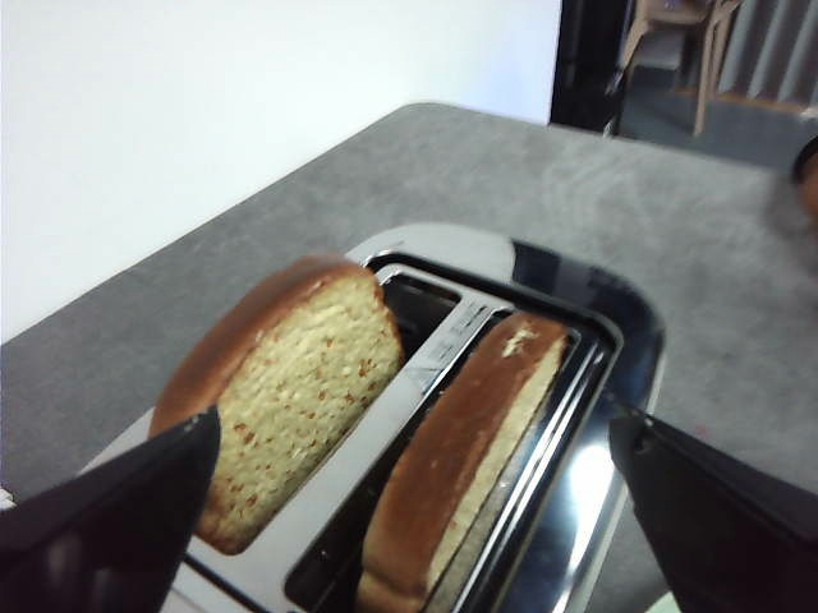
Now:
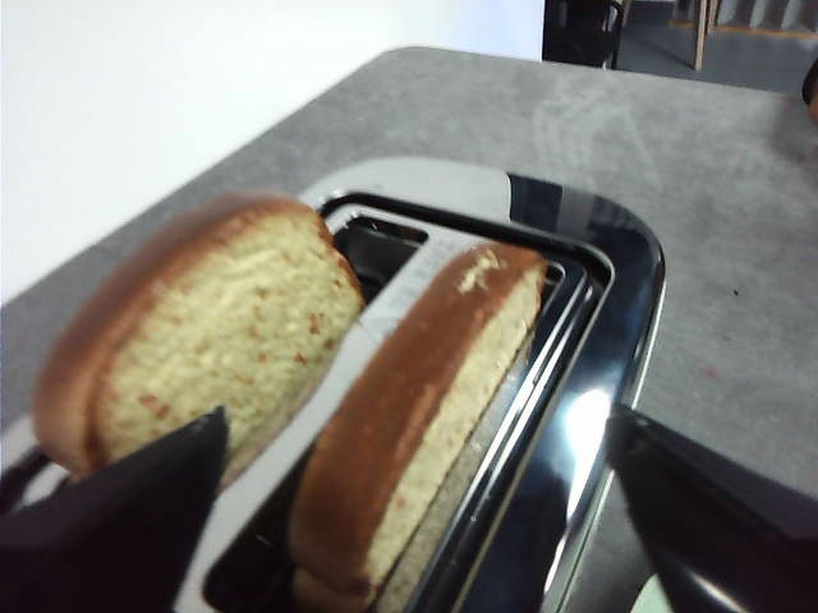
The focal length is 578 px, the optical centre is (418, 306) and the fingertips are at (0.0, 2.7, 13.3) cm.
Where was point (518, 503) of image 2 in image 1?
[540, 534]
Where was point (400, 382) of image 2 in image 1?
[459, 428]
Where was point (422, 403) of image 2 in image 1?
[476, 446]
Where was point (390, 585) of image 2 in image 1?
[435, 596]
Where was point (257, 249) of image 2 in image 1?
[329, 305]
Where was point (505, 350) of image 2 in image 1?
[532, 404]
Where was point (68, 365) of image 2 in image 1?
[186, 395]
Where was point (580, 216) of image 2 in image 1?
[593, 288]
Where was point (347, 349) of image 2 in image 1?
[391, 392]
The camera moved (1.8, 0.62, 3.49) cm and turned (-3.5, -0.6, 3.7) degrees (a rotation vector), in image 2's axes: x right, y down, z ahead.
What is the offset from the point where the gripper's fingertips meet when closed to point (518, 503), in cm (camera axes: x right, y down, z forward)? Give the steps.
Match in image 1: (540, 534)
Lens distortion: small
Corrected for the turn = (540, 534) rotated by (3.5, 0.6, -3.7) degrees = (557, 486)
Shift in x = 557 − 518 = 39 px
Pixels from centre = 557 − 418 = 139 px
Depth = (focal length × move right − pixels from centre × move ahead) / shift = (578 × 1.8 − 139 × 3.49) / 39 = (1040.4 − 485.11) / 39 = 555.29 / 39 = 14.2 cm
Right of the camera = (x − centre x) × depth / focal length = (518 − 418) × 14.2 / 578 = 2.5 cm
Down from the camera = (y − centre y) × depth / focal length = (503 − 306) × 14.2 / 578 = 4.8 cm
From the fingertips = (right, down, depth) − fingertips = (2.5, 4.8, 14.2) − (0.0, 2.7, 13.3) = (2.5, 2.1, 0.9) cm
If I closed now, would that point be between the fingertips? no
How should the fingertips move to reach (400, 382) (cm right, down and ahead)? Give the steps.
Match in image 1: (459, 428)
Lens distortion: small
Corrected for the turn = (459, 428) rotated by (3.5, 0.6, -3.7) degrees = (471, 389)
Shift in x = 471 − 400 = 71 px
Pixels from centre = 471 − 418 = 53 px
Depth = (focal length × move right − pixels from centre × move ahead) / shift = (578 × 1.8 − 53 × 3.49) / 71 = (1040.4 − 184.97) / 71 = 855.43 / 71 = 12.0 cm
Right of the camera = (x − centre x) × depth / focal length = (400 − 418) × 12.0 / 578 = -0.4 cm
Down from the camera = (y − centre y) × depth / focal length = (382 − 306) × 12.0 / 578 = 1.6 cm
From the fingertips = (right, down, depth) − fingertips = (-0.4, 1.6, 12.0) − (0.0, 2.7, 13.3) = (-0.4, -1.1, -1.3) cm
If I closed now, would that point be between the fingertips? maybe
